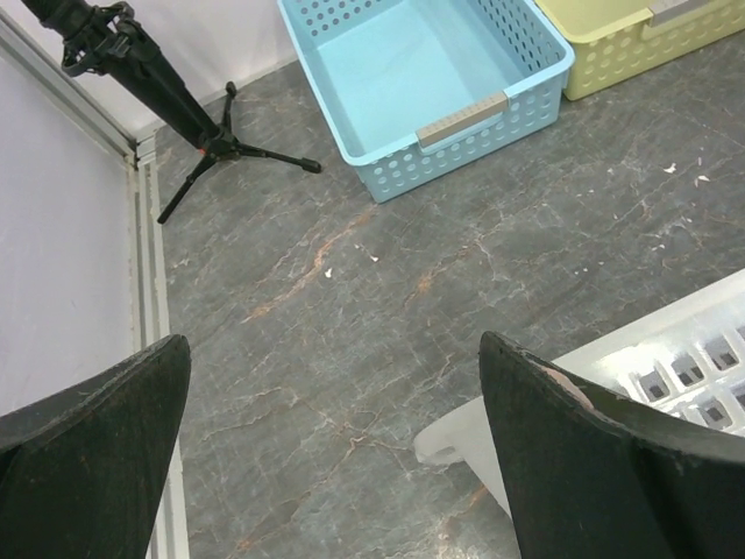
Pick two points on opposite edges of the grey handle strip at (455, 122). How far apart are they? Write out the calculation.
Real span ≈ 8.0 cm
Endpoints: (419, 140), (508, 98)
Apparent span = √((508 − 419)² + (140 − 98)²) = 98 px
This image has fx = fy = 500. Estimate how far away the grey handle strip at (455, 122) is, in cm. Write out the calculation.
Distance = focal length × real span ÷ apparent span = 500 × 8.0 ÷ 98 = 40.8 cm
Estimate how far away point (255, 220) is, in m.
0.557
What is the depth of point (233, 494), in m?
0.435
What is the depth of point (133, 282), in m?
0.614
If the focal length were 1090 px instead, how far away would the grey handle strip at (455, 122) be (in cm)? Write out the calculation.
Distance = focal length × real span ÷ apparent span = 1090 × 8.0 ÷ 98 = 89.0 cm
